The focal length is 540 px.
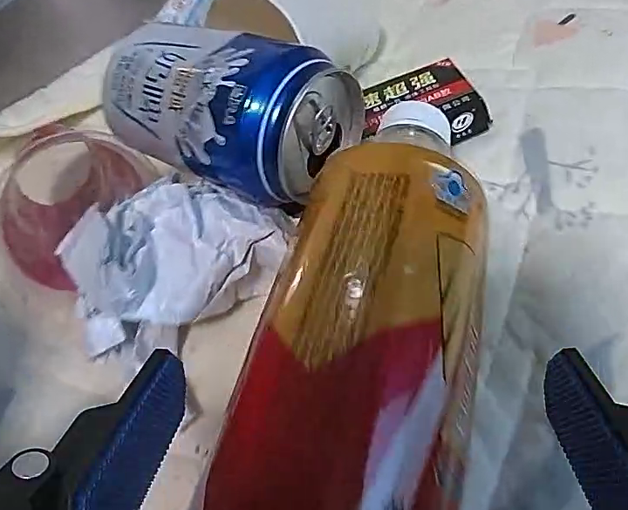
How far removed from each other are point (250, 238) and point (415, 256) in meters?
0.080

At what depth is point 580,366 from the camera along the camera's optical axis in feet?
0.325

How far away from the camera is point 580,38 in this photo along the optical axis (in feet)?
0.829

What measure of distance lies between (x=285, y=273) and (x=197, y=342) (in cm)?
9.1

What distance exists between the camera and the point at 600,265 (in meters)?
0.181

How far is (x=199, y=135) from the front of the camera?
19.4 cm

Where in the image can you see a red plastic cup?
(58, 197)

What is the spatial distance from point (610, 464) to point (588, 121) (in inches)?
7.47

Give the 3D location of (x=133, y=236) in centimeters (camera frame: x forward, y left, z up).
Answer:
(19.9, 7.0, 0.6)

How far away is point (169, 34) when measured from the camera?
0.217 metres

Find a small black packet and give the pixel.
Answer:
(433, 97)

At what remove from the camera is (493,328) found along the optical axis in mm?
185

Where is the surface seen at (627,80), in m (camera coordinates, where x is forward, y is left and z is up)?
(0.224, -0.156, 0.086)

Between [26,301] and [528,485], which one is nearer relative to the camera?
[528,485]

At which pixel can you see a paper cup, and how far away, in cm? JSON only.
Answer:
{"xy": [293, 18], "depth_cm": 22.6}

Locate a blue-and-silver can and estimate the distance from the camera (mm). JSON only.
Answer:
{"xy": [223, 110], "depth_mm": 184}

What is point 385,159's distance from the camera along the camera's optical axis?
164 millimetres

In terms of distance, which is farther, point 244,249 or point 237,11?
point 237,11

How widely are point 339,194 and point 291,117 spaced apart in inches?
1.46

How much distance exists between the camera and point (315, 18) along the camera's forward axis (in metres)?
0.238

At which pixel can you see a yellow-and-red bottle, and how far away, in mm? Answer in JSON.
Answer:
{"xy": [363, 363], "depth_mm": 126}

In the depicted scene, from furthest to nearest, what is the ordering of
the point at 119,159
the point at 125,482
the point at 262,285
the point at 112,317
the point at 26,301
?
the point at 26,301
the point at 119,159
the point at 262,285
the point at 112,317
the point at 125,482
